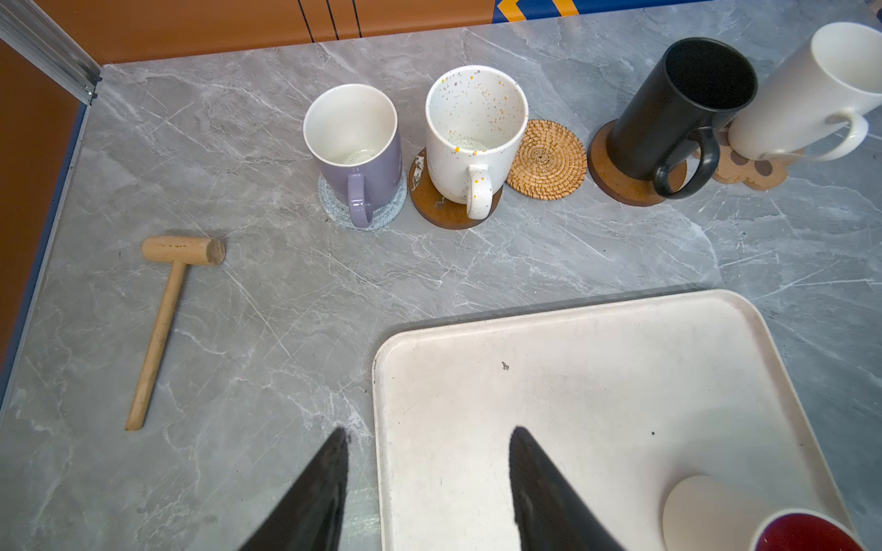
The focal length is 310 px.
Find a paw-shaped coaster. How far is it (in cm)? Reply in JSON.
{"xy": [749, 174], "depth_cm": 35.8}
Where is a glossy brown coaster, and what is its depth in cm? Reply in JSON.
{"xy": [438, 210], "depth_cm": 34.6}
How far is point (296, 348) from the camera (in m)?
0.313
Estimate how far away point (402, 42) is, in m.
0.443
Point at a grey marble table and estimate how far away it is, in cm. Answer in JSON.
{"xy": [524, 266], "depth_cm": 33.6}
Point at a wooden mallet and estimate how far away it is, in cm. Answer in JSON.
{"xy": [162, 324], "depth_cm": 30.8}
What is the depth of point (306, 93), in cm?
41.5
